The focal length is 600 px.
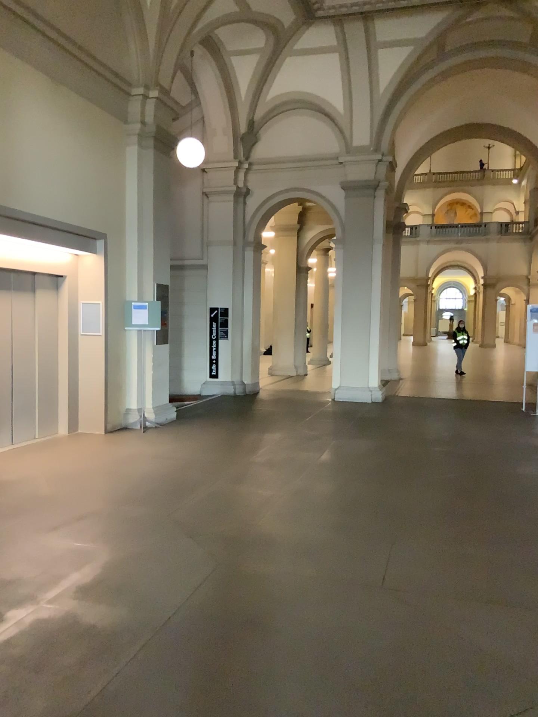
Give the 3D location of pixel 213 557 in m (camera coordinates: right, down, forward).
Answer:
(-0.35, 1.34, 3.84)

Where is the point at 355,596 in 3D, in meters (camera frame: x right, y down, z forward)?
(0.49, 1.38, 3.35)

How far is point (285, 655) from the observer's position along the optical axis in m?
2.77

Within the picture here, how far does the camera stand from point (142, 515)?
4551 millimetres

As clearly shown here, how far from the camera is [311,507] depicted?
4.85m

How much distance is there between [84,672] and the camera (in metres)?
2.60

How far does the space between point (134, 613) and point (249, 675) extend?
803 mm

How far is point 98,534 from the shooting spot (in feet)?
13.6

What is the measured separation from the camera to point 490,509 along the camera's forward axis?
15.8 feet

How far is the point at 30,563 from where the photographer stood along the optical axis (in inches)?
145

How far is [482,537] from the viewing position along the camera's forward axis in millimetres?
4266

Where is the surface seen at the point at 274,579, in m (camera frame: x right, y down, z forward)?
(0.04, 1.36, 3.54)

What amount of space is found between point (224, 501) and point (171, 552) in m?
1.06

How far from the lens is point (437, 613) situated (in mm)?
3186
